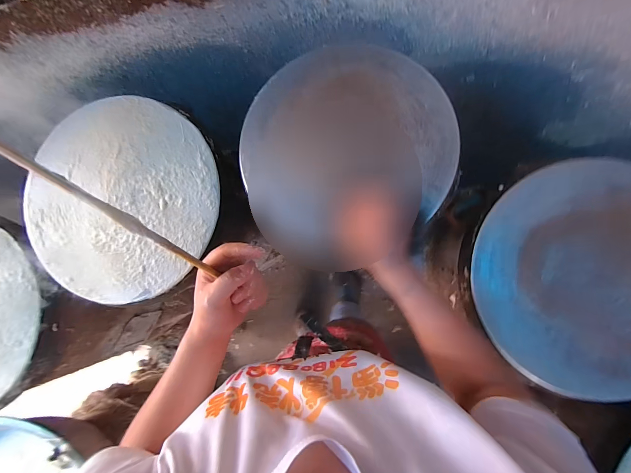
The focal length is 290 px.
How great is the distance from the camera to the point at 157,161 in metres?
0.516

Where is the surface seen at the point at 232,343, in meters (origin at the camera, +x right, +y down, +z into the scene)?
(-0.403, 0.519, 1.392)

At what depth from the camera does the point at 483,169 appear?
0.880 metres

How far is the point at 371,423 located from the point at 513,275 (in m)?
0.373

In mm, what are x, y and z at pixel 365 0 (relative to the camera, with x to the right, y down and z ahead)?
(94, -441, 533)

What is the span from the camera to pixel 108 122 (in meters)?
0.531

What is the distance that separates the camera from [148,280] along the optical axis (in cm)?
51.1

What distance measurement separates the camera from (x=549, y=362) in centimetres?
45.9

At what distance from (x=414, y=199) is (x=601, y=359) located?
39.5 cm

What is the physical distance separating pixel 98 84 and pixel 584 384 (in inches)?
41.55

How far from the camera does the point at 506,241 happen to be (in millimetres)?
471

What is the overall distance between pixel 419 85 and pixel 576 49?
37.1cm

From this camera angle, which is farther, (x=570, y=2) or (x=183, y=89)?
(x=183, y=89)

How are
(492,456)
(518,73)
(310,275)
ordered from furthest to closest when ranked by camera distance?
(310,275) → (518,73) → (492,456)

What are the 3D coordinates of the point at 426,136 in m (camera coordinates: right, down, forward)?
(0.188, -0.169, 0.483)

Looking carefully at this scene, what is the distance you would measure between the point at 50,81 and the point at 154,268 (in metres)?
0.435

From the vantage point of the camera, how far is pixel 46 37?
485mm

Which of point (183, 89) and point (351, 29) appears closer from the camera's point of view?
point (351, 29)

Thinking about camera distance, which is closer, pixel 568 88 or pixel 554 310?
pixel 554 310

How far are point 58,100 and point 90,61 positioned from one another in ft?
0.371

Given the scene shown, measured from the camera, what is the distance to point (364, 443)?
22.3cm

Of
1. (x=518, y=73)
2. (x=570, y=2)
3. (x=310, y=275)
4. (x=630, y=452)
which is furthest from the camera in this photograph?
(x=310, y=275)

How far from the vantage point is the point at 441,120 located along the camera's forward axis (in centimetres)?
48.7
